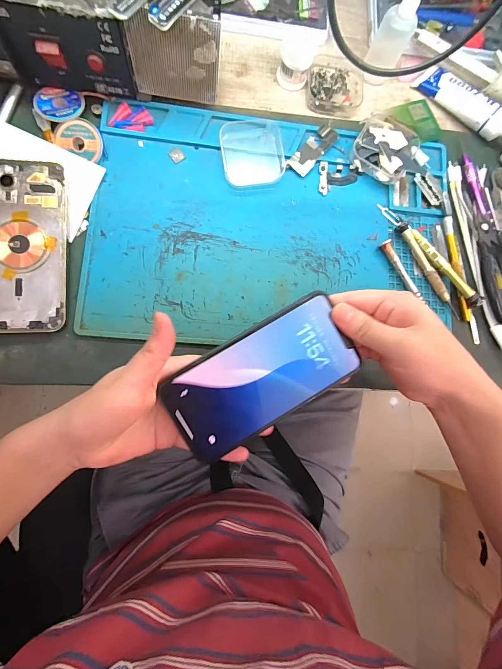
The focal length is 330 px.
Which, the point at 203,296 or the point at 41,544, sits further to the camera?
the point at 41,544

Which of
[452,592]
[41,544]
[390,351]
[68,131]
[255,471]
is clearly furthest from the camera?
[452,592]

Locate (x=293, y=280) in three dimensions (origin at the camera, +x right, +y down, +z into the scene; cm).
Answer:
(4.4, -5.6, 33.5)

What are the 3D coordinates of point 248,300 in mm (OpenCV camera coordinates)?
(-2, -34, 327)

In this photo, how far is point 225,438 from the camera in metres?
0.256

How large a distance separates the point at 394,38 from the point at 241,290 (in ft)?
1.013

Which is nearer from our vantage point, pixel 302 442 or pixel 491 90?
pixel 491 90

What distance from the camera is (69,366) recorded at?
303mm

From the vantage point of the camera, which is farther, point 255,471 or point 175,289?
point 255,471

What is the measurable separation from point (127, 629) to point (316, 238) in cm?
37.2

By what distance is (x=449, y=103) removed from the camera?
37.8 cm

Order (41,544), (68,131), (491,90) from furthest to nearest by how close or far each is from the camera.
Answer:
(41,544), (491,90), (68,131)

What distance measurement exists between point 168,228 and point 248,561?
0.349 metres

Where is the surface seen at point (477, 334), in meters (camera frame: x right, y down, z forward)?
(0.244, 0.000, 0.351)

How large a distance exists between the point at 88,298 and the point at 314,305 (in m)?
0.210

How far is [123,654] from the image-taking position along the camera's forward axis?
0.743 ft

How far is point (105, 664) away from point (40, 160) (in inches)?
16.13

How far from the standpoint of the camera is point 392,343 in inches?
9.38

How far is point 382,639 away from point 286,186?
1283 mm

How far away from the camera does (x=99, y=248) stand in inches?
12.44

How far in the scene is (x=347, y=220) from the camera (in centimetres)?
35.2

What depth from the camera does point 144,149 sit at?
0.333 meters

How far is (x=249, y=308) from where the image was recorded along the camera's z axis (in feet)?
1.070
